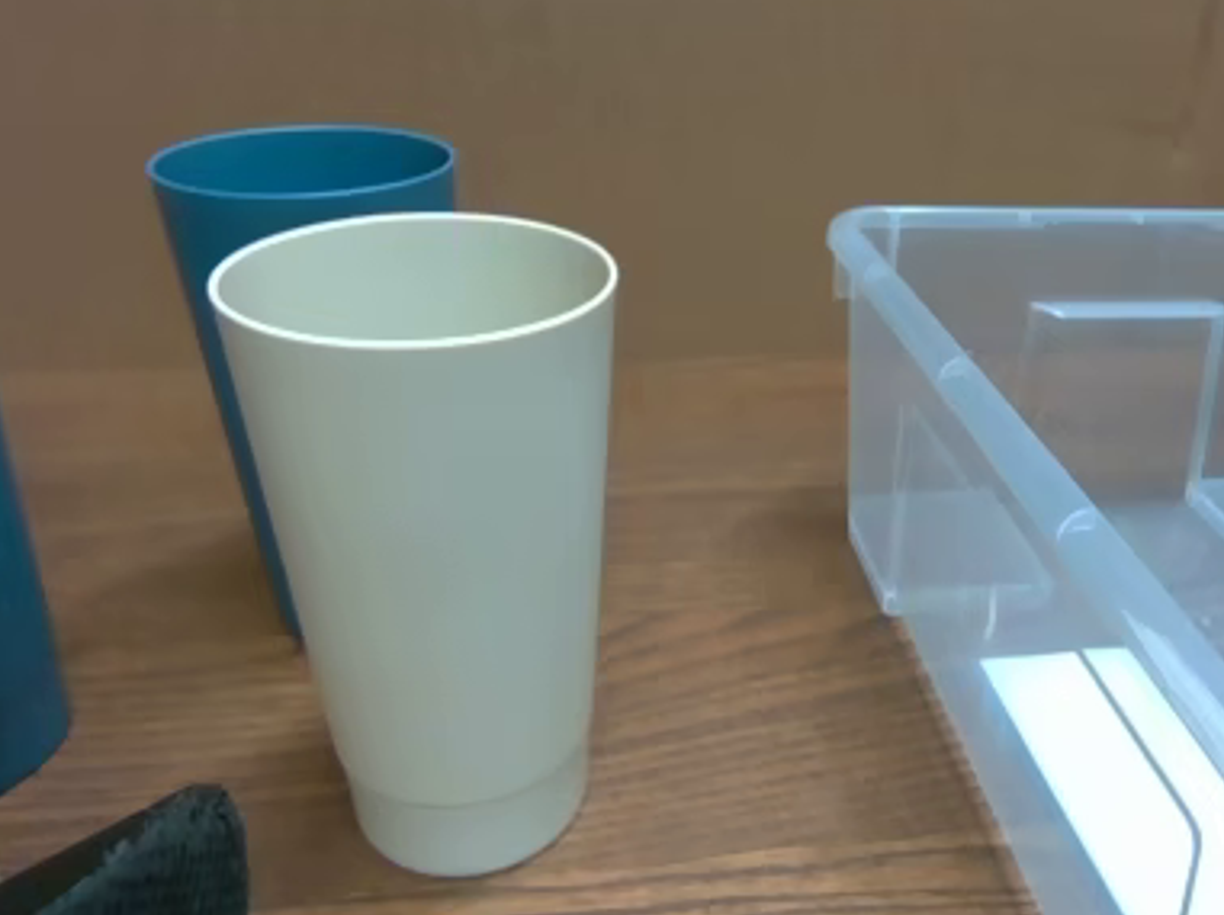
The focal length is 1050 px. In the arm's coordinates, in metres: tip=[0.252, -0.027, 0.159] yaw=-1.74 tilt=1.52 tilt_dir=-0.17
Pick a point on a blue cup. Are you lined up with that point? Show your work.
Blue cup: pixel (271, 168)
Where the gripper would land, going straight down: below the image
Offset right in the image ≈ -0.162 m
Offset up in the image ≈ 0.279 m
Image right, in the arm's axes = (cos(yaw), sin(yaw)) = (cos(-1.74), sin(-1.74)) = (-0.168, -0.986)
Image up, in the arm's axes = (-sin(yaw), cos(yaw)) = (0.986, -0.168)
Move = offset right · image right + offset up · image up = -0.162 · (-0.168, -0.986) + 0.279 · (0.986, -0.168) = (0.302, 0.113) m
New position = tip + move = (0.252, -0.027) + (0.302, 0.113) = (0.554, 0.086) m
Length of the move = √(0.302² + 0.113²) = 0.322 m
Lined up (within 0.02 m)? 0.322 ≥ 0.02, so no
